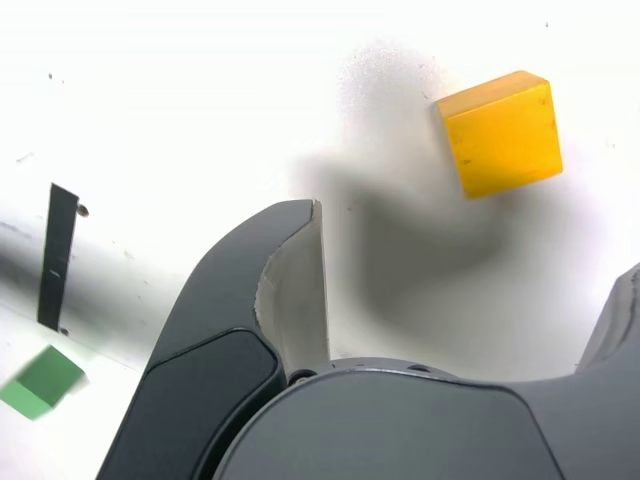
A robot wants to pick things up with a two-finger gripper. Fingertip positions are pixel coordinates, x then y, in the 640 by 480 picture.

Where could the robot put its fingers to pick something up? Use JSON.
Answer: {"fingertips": [[424, 150], [562, 103]]}

